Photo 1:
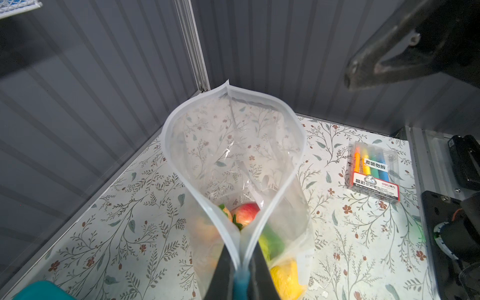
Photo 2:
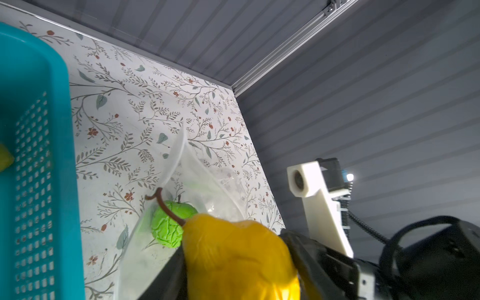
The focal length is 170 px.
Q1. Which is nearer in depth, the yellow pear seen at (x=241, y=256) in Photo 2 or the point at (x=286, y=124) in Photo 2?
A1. yellow pear seen at (x=241, y=256) in Photo 2

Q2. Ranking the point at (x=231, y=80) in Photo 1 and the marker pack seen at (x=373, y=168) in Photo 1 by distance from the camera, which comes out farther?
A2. point at (x=231, y=80) in Photo 1

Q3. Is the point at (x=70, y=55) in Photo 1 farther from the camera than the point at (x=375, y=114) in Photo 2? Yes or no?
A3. no

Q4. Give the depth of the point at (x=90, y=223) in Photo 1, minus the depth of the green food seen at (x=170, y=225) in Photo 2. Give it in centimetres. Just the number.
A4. 13.3

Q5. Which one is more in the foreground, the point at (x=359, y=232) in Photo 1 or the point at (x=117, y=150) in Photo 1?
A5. point at (x=359, y=232) in Photo 1

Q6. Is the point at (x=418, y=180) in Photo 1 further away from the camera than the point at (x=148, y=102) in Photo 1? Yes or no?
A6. no

